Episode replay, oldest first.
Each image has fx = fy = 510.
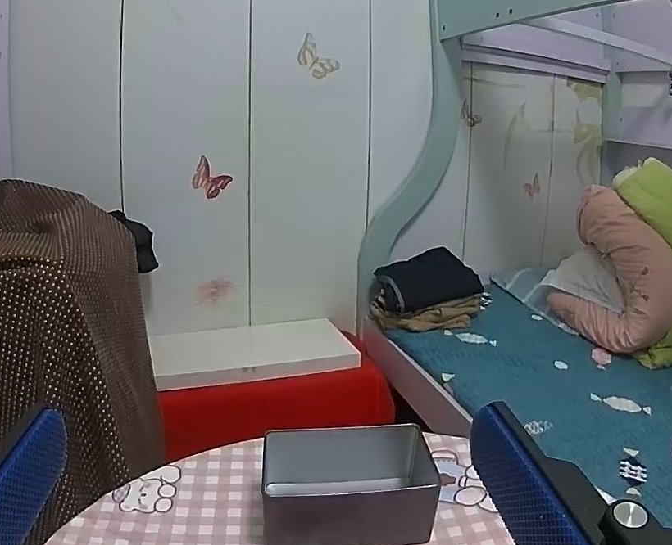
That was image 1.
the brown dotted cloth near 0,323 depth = 0.718 meters
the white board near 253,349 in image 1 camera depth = 1.532 meters
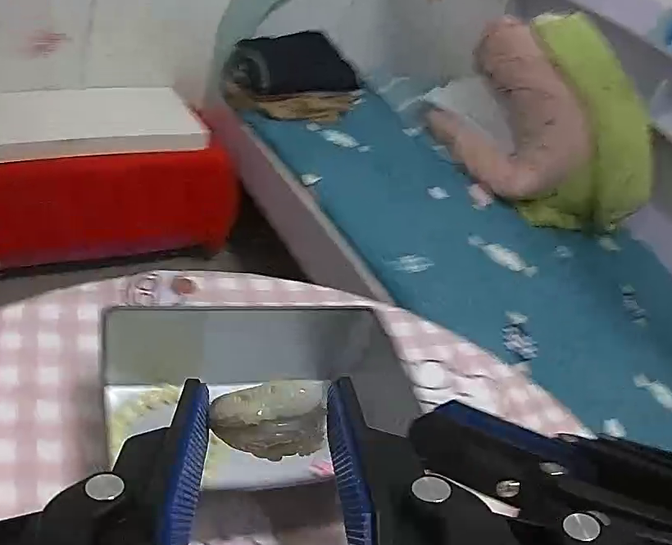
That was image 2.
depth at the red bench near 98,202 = 1.095 meters
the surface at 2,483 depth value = 0.192 meters
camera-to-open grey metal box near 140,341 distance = 0.237 meters
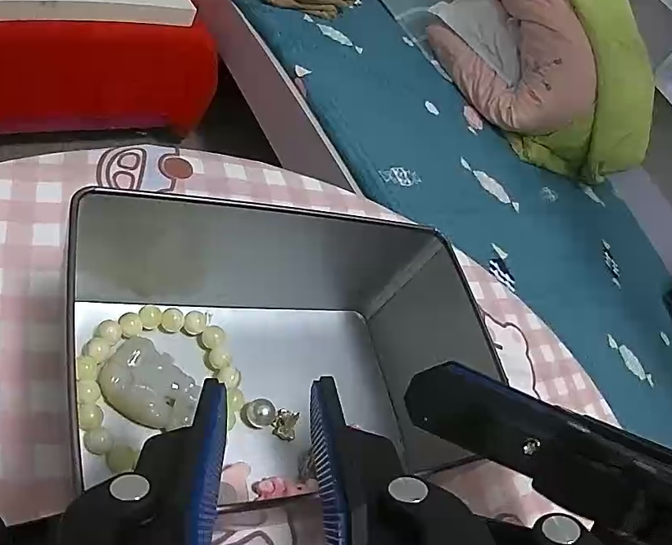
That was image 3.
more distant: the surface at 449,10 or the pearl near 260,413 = The surface at 449,10
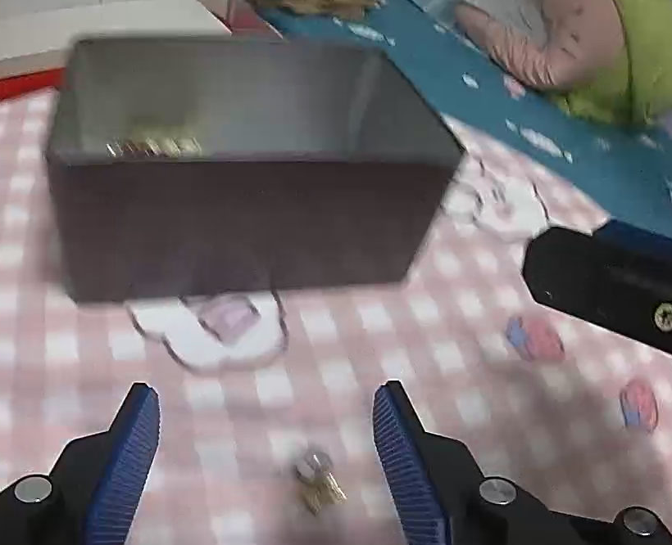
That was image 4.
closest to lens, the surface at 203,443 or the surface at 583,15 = The surface at 203,443
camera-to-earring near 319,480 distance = 0.155 meters
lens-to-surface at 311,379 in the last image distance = 0.181 meters
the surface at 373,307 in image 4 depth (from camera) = 0.211 meters
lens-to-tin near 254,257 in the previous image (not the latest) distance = 0.188 meters
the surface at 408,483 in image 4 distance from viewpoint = 0.089 meters
